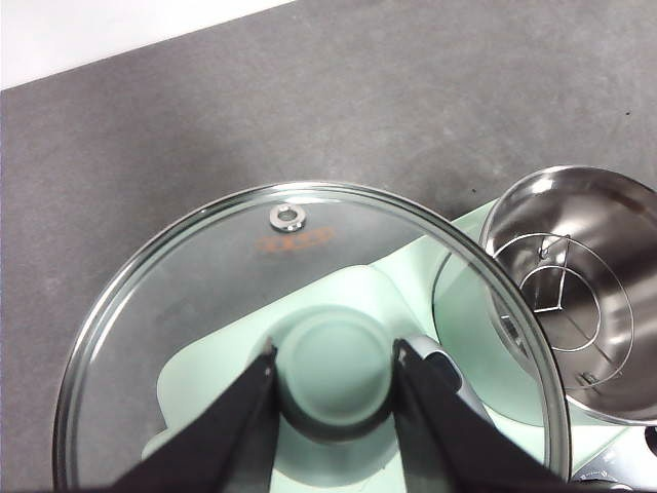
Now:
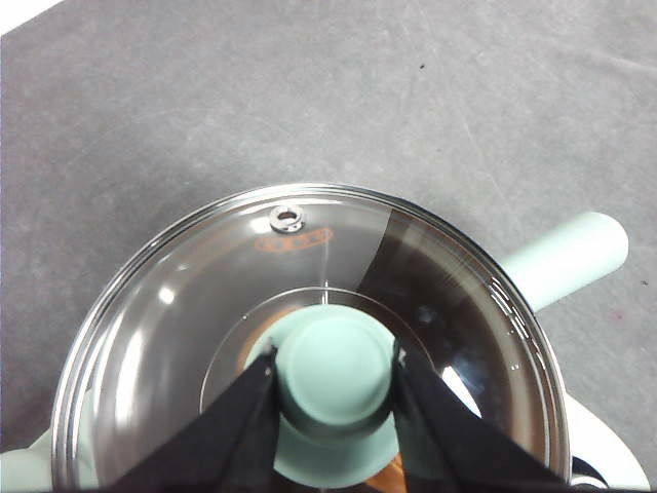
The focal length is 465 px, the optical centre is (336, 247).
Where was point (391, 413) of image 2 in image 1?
moved
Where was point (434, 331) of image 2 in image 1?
moved
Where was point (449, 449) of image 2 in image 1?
on the gripper
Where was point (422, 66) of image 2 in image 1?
[628, 113]
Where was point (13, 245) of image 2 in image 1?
[316, 146]
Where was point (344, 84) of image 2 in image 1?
[565, 107]
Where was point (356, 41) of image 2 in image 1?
[581, 77]
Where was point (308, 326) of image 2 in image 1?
moved
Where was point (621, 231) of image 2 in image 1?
out of view
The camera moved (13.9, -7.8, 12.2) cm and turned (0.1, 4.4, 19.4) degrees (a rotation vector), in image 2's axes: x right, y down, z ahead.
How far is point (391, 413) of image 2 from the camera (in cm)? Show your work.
Match in image 1: it moved, so can't triangulate
Depth by eye: about 11.4 cm
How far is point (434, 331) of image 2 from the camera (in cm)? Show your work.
Match in image 1: it moved, so can't triangulate
Depth by eye: about 18.0 cm
